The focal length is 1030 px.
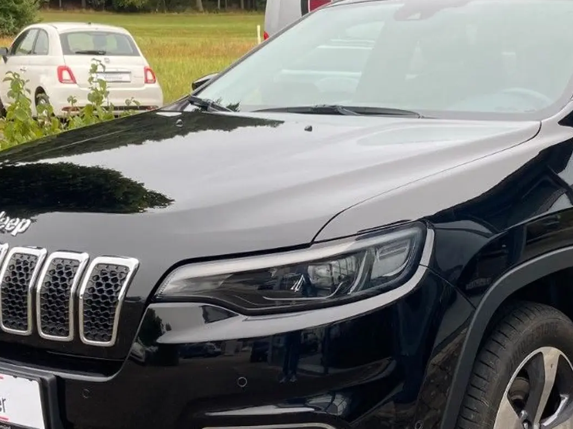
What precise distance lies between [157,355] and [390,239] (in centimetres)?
59

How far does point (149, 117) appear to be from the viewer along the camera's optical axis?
3.76m

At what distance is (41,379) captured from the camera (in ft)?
7.96

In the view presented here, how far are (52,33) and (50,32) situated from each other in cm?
7

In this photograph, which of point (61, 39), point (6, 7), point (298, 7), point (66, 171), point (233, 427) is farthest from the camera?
point (6, 7)

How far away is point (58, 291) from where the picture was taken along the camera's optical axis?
2410mm

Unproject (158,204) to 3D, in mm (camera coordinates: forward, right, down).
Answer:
(2502, -306, -23)

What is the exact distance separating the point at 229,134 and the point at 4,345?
3.25ft

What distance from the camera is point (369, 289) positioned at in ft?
7.58

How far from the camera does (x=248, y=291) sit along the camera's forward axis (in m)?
2.30

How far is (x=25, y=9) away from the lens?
57296 mm

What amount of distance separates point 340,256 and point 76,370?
67 centimetres

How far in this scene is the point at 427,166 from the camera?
2.65m

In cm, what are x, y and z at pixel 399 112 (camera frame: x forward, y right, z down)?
(335, 37, -33)

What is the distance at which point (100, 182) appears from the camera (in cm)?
271

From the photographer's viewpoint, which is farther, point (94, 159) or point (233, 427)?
point (94, 159)

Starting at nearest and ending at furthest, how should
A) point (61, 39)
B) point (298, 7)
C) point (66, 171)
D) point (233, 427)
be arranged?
1. point (233, 427)
2. point (66, 171)
3. point (298, 7)
4. point (61, 39)

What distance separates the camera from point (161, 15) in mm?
79768

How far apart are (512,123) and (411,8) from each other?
1.08m

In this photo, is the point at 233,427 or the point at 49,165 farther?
the point at 49,165

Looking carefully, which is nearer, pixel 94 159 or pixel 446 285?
pixel 446 285

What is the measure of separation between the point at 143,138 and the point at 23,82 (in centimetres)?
262

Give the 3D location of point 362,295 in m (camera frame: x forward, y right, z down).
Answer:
(2.30, 0.17, 0.18)
